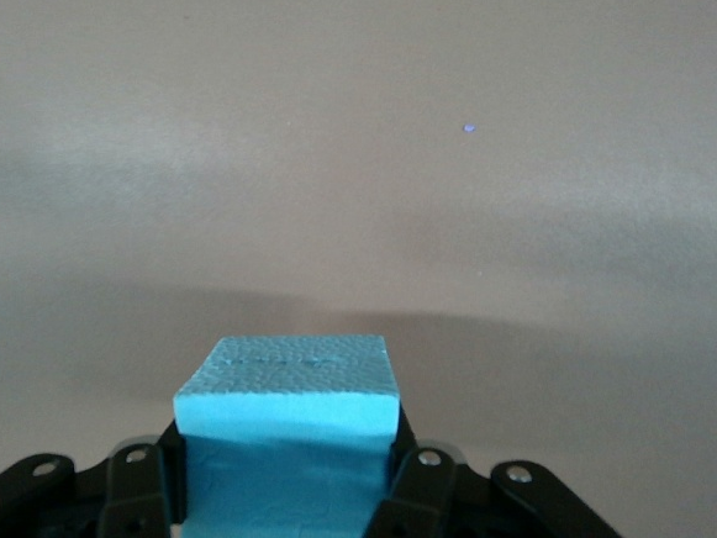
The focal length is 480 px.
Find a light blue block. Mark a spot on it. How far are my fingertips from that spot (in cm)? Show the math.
Where the fingertips would meet: pixel (295, 427), depth ~ 16.4 cm
Light blue block: pixel (288, 420), depth ~ 12.4 cm
Forward = object depth - fingertip depth = 12.4 - 16.4 = -4.0 cm
Right of the fingertips ~ 0.1 cm
Down from the fingertips ~ -1.7 cm
Distance = sqrt(forward**2 + right**2 + down**2) = sqrt((-4.0)**2 + 0.1**2 + (-1.7)**2) = 4.3 cm
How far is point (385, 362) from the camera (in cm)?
14.6
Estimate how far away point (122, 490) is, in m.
0.098
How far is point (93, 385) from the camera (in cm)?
27.1
